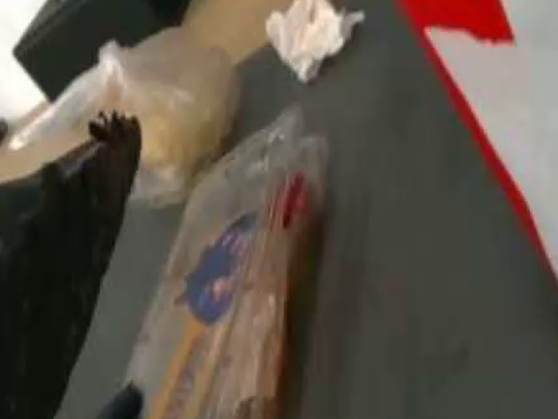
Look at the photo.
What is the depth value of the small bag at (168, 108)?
46.2 cm.
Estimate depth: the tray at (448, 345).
27.2 cm.
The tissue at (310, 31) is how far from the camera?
48.1 cm.
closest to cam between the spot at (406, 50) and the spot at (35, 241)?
The spot at (35, 241).
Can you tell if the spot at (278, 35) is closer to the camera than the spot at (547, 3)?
No.
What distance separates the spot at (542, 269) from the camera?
25.8 cm.
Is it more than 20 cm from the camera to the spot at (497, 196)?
Yes.
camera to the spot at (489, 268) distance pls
27.7 cm.
